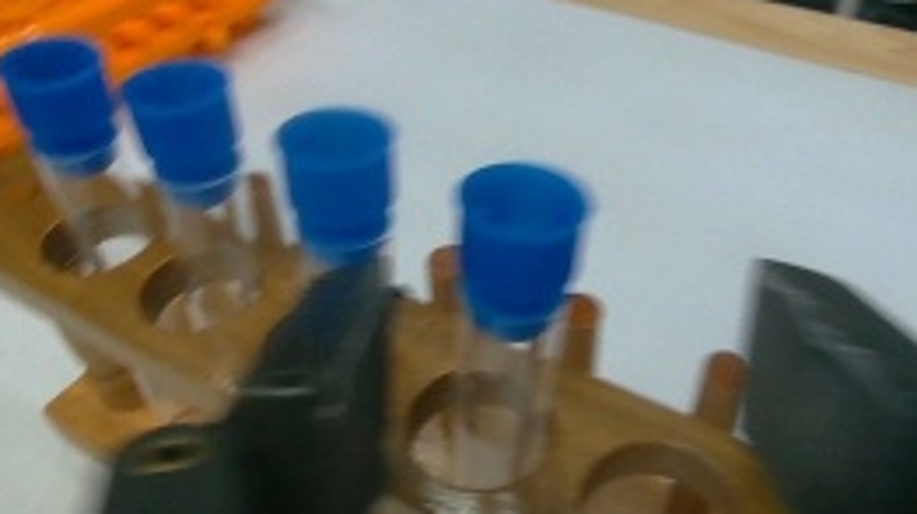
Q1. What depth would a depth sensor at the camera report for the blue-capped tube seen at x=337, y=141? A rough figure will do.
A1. Approximately 106 mm.

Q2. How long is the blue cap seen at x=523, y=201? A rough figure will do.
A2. Approximately 19 mm.

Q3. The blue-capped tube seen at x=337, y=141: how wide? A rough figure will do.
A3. Approximately 14 mm.

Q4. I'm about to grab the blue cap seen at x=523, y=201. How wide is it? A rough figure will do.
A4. Approximately 12 mm.

